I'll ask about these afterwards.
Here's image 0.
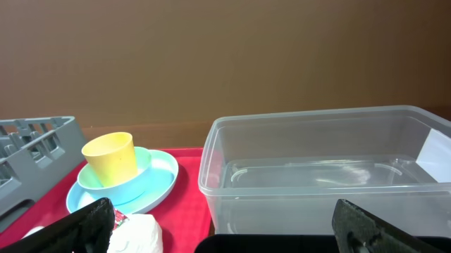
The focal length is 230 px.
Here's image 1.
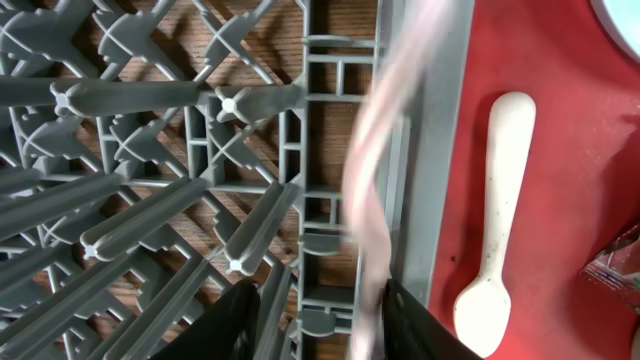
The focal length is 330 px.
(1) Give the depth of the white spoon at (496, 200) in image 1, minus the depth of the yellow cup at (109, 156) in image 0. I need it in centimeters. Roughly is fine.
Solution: -16 centimeters
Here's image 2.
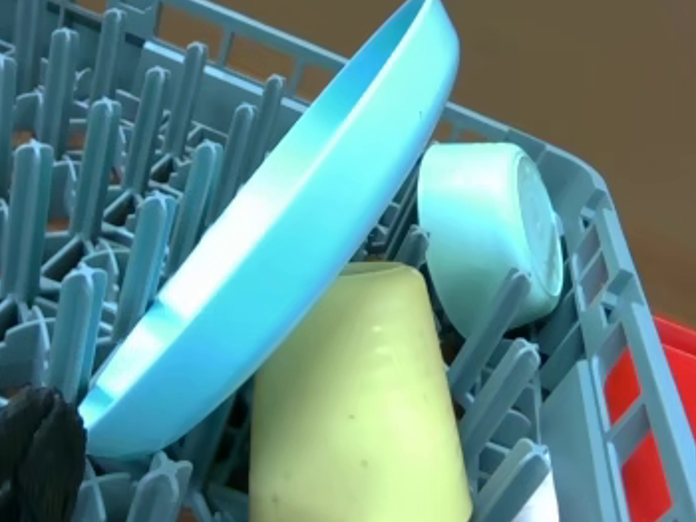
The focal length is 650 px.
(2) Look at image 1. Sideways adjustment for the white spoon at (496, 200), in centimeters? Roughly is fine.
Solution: 10 centimeters to the right
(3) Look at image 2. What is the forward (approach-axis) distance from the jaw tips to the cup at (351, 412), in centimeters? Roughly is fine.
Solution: 8 centimeters
